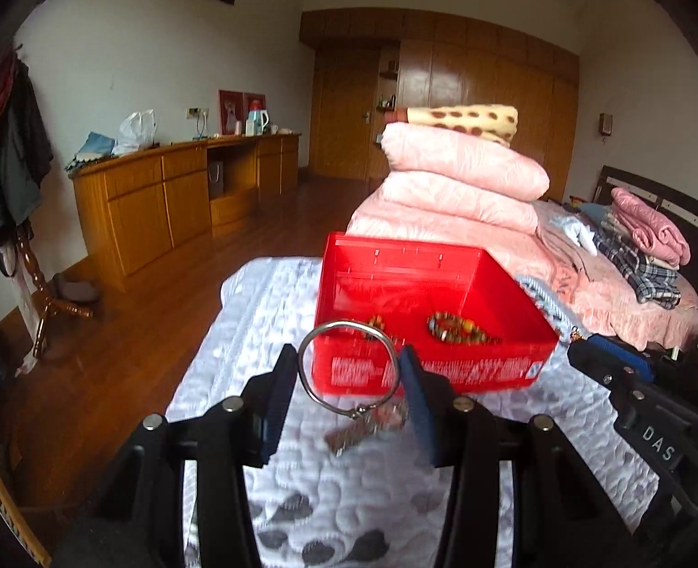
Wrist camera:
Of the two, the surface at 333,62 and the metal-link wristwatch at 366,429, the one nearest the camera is the metal-link wristwatch at 366,429.
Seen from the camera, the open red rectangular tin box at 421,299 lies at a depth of 0.40 metres.
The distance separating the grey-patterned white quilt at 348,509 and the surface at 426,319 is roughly 0.26 metres.
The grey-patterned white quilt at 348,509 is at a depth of 0.15 metres.
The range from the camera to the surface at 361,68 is 3.08 metres.
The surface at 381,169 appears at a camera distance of 3.66 metres.
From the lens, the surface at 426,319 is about 0.36 metres away.
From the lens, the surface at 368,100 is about 3.29 metres away.
